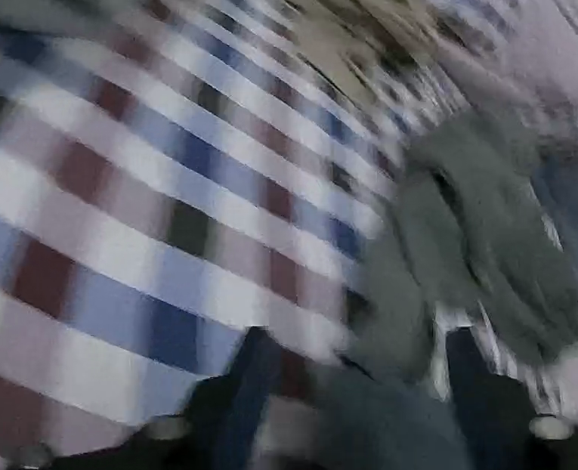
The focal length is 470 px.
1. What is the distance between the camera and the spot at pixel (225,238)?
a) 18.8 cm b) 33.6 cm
a
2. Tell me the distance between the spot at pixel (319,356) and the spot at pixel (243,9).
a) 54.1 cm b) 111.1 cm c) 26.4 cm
c
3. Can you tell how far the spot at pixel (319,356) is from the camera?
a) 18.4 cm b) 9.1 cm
a
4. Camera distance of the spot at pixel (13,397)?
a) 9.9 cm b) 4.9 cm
a
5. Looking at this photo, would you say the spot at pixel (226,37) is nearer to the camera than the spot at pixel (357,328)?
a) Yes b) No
b
